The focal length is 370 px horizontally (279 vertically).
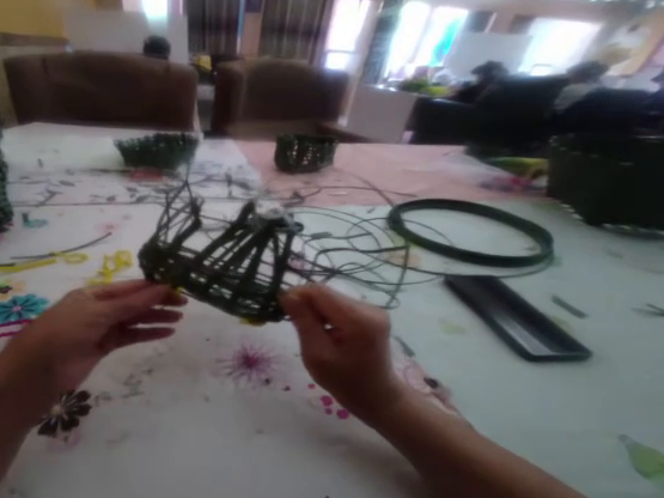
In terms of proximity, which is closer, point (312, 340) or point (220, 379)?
point (312, 340)

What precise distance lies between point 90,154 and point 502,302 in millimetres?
938

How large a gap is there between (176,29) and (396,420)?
4.561 metres

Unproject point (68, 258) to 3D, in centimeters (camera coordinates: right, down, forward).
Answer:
(-36.0, 1.9, 44.1)

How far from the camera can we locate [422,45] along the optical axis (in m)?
5.599

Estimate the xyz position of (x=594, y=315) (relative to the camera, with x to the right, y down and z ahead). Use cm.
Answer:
(31.9, 10.9, 59.1)

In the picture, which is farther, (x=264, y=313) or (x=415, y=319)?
(x=415, y=319)

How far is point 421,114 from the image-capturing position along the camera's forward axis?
11.790 ft

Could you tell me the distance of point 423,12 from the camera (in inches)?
206.19

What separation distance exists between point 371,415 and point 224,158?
2.922 ft

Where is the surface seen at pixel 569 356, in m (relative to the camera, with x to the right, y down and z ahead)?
(0.241, 0.150, 0.491)

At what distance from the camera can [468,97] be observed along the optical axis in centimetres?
362.5

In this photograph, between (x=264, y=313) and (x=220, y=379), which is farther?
(x=220, y=379)

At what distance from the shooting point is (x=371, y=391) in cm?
27.1

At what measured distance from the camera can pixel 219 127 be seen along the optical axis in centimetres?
160.9

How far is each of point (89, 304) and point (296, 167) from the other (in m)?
0.787

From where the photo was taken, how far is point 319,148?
3.163 ft

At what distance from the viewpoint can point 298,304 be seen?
0.268m

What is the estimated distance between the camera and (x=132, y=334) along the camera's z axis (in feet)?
0.938

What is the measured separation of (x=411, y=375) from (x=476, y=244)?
38.2cm

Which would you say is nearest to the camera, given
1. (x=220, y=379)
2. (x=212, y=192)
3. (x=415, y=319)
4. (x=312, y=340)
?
(x=312, y=340)

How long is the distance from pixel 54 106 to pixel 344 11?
16.752 ft

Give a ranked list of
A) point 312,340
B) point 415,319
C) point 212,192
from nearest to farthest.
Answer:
point 312,340 → point 415,319 → point 212,192
